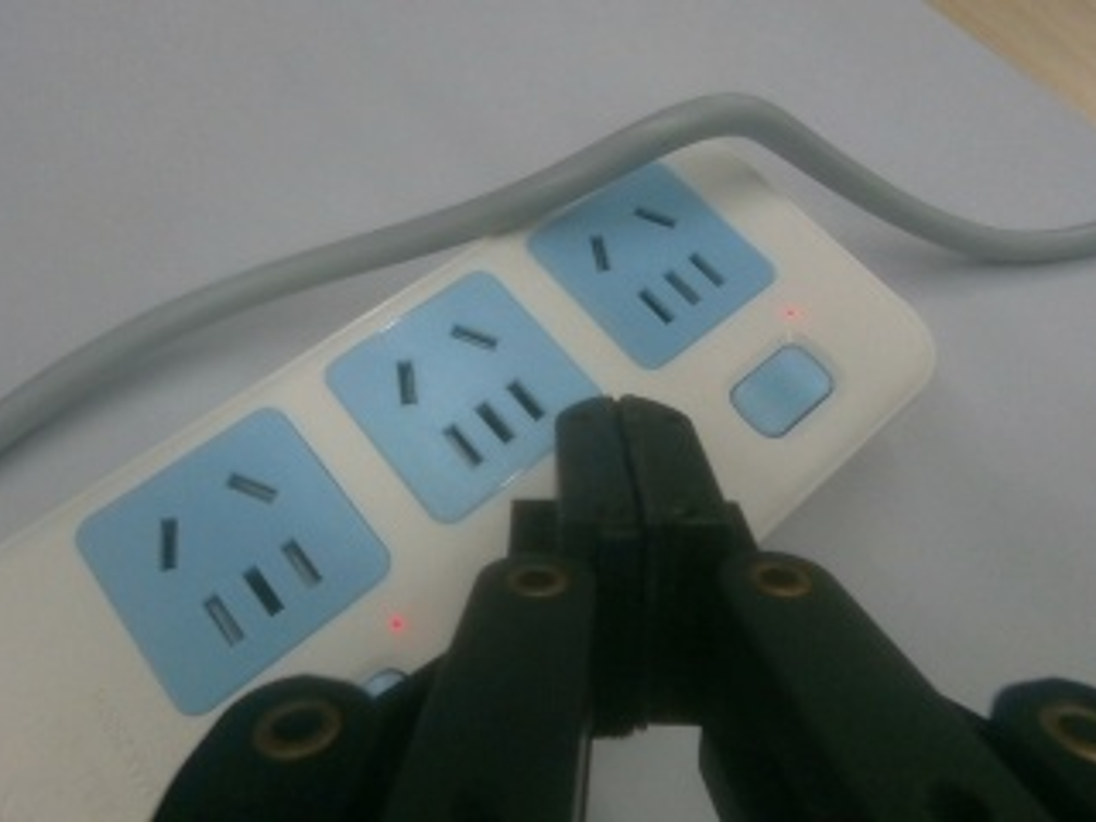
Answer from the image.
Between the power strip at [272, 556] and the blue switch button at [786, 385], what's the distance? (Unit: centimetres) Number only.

8.6

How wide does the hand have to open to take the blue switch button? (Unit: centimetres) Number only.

1.1

